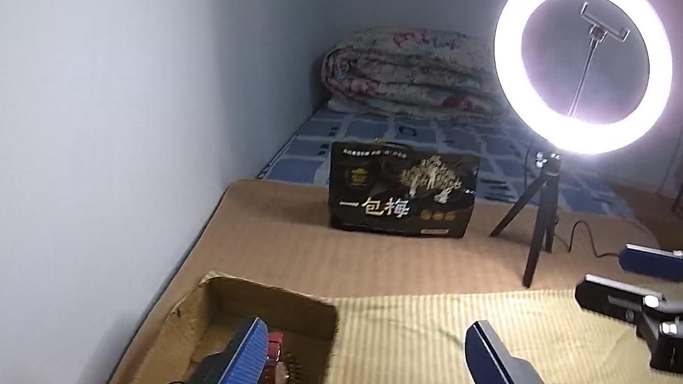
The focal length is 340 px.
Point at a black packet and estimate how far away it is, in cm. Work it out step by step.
Pixel: (401, 198)
Opposite edges: (327, 182), (475, 197)
Apparent span = √((475 - 327)² + (197 - 182)²) = 149 px
Physical span ≈ 23.7 cm
Distance = focal length · physical span / apparent span = 340 · 23.7 / 149 = 54.1 cm
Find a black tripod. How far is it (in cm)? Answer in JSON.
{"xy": [539, 224], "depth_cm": 46.9}
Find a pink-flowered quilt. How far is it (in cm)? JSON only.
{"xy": [407, 71], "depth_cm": 107.5}
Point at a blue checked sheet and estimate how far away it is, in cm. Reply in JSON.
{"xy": [417, 135], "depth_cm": 101.8}
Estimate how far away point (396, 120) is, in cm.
113.0
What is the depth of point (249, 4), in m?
0.559
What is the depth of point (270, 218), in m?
0.582
